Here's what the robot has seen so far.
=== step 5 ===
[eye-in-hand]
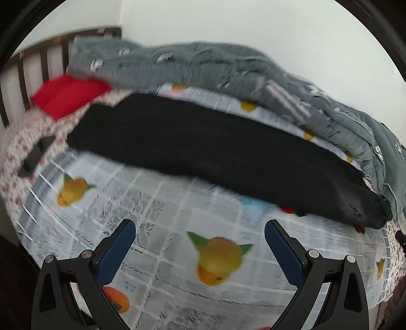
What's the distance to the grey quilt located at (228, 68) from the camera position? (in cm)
about 45.8 cm
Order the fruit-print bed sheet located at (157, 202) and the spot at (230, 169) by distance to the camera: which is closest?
the fruit-print bed sheet located at (157, 202)
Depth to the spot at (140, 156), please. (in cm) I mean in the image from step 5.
about 24.8 cm
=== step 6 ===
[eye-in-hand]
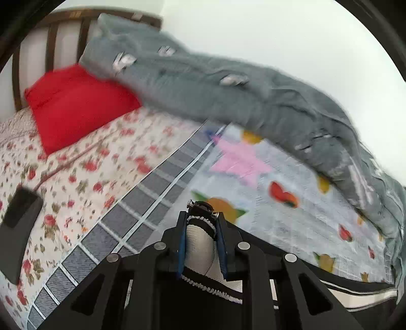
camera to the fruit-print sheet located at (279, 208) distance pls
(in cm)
about 24.8 cm
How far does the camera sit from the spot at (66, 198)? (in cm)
about 15.2 cm
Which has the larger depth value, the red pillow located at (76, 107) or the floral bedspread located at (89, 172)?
the red pillow
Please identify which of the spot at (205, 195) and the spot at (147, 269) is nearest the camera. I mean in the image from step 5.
the spot at (147, 269)
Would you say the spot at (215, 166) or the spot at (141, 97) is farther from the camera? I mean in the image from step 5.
the spot at (141, 97)
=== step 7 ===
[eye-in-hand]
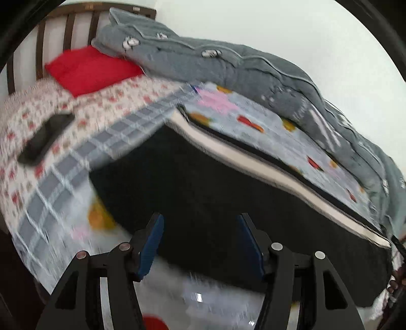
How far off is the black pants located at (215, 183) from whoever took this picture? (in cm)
about 20.6 cm
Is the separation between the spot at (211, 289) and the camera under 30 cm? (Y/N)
Y
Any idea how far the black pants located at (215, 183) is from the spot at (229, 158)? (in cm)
about 6.4 cm
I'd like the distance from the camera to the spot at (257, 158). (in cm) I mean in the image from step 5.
about 26.5 cm
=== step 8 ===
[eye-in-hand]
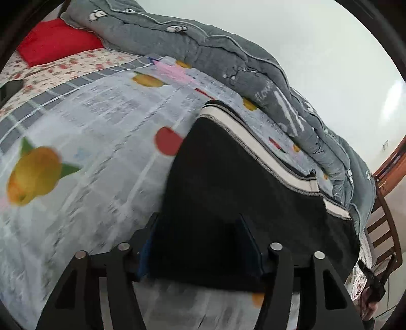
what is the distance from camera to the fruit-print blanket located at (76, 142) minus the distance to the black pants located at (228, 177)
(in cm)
about -5.7 cm
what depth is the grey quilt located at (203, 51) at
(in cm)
about 39.5 cm
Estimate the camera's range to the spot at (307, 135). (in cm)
about 45.8 cm
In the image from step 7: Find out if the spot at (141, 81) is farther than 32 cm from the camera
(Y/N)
Y
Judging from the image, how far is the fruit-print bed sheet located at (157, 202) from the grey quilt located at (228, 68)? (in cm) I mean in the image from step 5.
about 51.7 cm
